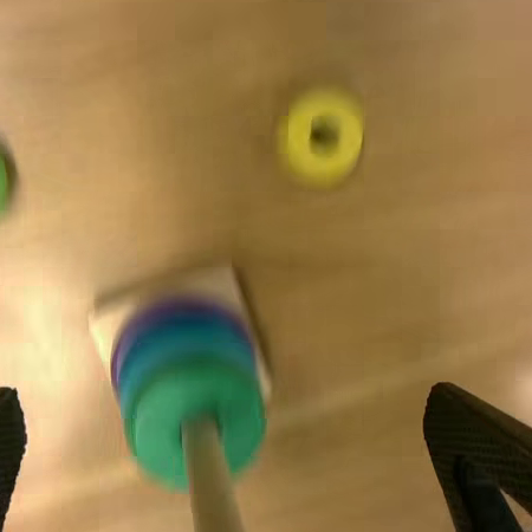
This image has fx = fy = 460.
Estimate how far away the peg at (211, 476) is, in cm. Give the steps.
Real span ≈ 1.3 cm
Edges: (189, 482), (228, 472)
Span in the image = √((228 − 189)² + (482 − 472)²) = 40 px
Depth = focal length × real span / span in the image = 460 × 1.3 / 40 = 14.9 cm
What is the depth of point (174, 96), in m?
0.259
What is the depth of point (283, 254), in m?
0.282
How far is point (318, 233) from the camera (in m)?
0.283
